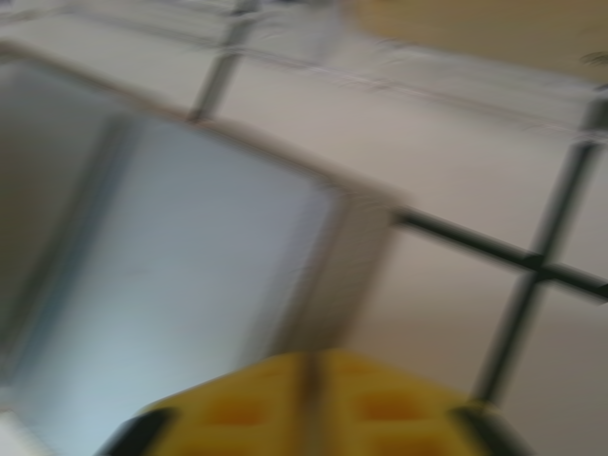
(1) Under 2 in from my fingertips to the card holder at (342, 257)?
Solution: Yes.
